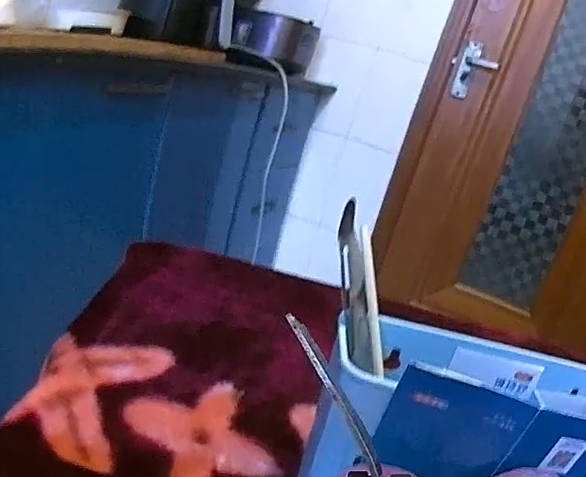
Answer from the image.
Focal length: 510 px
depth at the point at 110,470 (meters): 0.27
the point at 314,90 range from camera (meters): 1.48
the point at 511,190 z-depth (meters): 1.42
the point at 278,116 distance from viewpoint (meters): 1.33
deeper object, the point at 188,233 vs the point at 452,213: point at 452,213
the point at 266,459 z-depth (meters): 0.29
